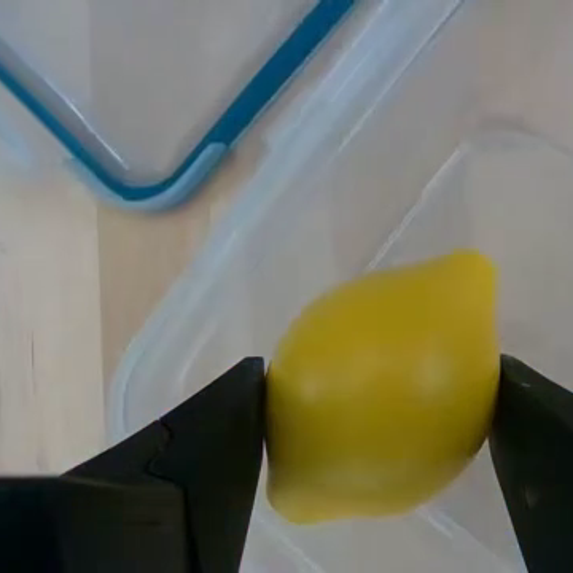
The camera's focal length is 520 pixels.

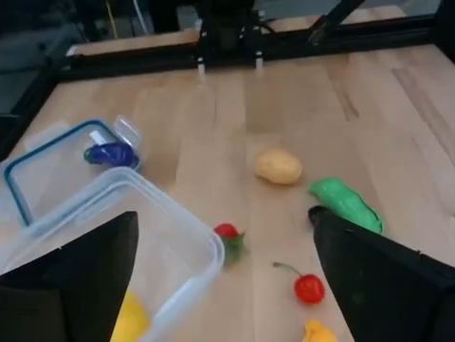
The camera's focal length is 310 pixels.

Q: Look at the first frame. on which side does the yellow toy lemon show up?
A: right
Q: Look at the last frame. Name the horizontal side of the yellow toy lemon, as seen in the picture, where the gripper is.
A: right
